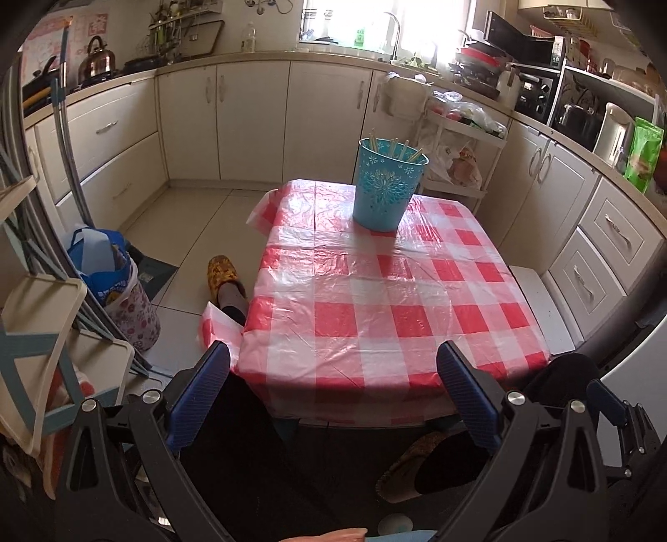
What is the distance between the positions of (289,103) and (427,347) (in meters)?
1.17

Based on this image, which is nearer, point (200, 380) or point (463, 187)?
point (200, 380)

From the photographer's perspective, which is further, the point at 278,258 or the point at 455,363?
the point at 278,258

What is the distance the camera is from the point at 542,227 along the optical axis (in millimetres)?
775

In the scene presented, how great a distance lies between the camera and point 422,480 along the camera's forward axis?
365 millimetres

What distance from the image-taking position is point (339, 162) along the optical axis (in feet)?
4.02

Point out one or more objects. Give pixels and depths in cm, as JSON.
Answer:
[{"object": "table", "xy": [375, 300], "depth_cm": 37.6}, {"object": "blue holder", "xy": [388, 188], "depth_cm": 43.2}]

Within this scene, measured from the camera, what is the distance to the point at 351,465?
52.5 cm

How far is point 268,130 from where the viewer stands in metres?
1.11

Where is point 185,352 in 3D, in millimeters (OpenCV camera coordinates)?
(-461, 255, 684)

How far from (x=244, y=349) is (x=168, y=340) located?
615 mm

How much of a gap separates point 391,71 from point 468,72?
490 mm

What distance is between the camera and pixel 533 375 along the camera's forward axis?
303mm

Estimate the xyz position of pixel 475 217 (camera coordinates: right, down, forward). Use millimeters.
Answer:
(826, -309, 1294)

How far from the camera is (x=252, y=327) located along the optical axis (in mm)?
307

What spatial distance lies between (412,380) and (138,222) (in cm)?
144.7

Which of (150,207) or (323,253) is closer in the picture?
(323,253)

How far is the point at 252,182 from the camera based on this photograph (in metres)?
1.32
